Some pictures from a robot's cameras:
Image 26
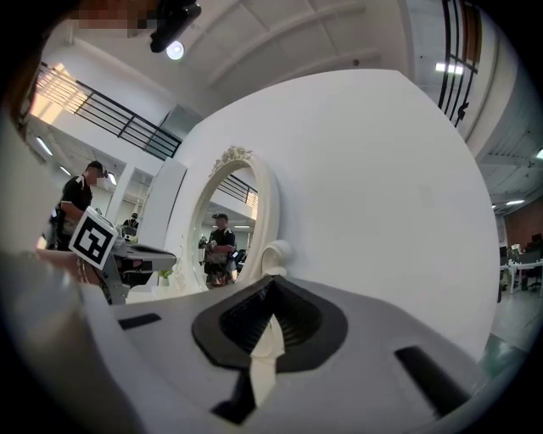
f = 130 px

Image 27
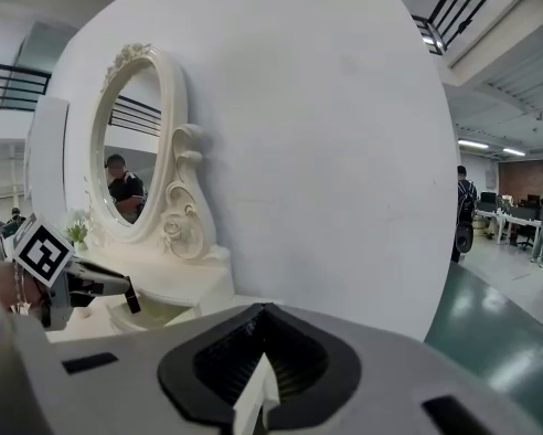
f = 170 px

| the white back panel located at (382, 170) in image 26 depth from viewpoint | 26.6 cm |
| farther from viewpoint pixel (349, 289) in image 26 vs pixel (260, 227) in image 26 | pixel (260, 227) in image 26 |
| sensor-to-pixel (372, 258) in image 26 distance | 23.4 cm |
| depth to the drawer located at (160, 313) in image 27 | 28.3 cm |
